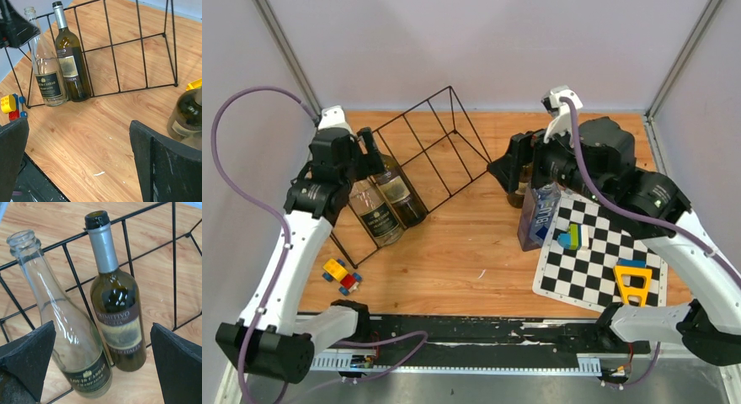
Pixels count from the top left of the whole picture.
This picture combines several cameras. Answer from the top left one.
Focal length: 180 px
To be level with the brown upright bottle at (199, 107), the gripper must still advance 10.5 centimeters.
Lining my fingers up with the brown upright bottle at (199, 107) takes a sideways move of 20.0 centimeters right.
